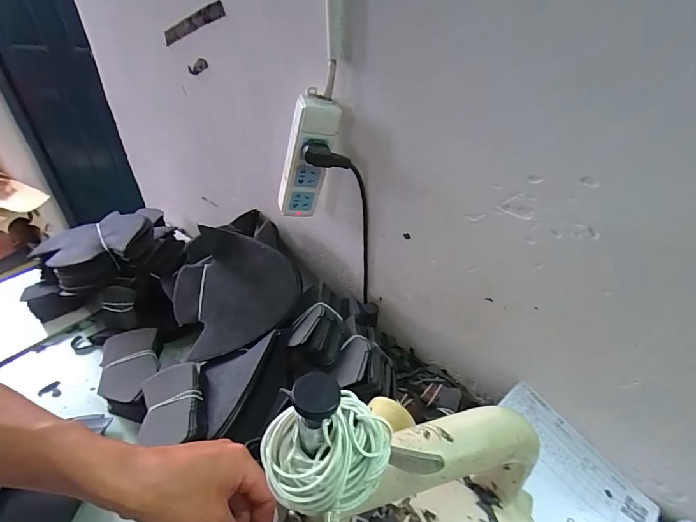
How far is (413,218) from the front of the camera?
1.626 ft

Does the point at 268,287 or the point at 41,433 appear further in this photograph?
the point at 268,287

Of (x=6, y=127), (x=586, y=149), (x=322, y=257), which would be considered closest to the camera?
(x=586, y=149)

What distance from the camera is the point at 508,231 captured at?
41.6 cm

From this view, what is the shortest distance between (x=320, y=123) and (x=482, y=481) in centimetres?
42.0

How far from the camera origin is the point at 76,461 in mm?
253

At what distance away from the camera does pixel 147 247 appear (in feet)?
2.166

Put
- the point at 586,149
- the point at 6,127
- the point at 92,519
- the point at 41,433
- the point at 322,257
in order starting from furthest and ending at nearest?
the point at 6,127 > the point at 322,257 > the point at 92,519 > the point at 586,149 > the point at 41,433

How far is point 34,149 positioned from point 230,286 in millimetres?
1762

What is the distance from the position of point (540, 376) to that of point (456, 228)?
0.222 meters

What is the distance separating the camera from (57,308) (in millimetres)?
657

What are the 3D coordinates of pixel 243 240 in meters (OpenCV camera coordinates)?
(-0.168, -0.032, 0.596)

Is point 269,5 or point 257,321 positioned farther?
point 257,321

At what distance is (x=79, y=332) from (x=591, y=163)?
79.0cm

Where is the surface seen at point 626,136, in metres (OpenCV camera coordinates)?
(0.231, -0.103, 0.309)

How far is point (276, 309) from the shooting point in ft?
1.791

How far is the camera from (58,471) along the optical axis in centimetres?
25.3

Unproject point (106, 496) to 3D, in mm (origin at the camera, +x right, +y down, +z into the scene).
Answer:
(-163, 160, 252)

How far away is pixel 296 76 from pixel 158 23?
0.233m

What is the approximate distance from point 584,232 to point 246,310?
1.431ft

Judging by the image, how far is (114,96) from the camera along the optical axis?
0.801m

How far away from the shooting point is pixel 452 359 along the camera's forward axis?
1.848 feet

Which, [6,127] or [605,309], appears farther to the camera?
[6,127]
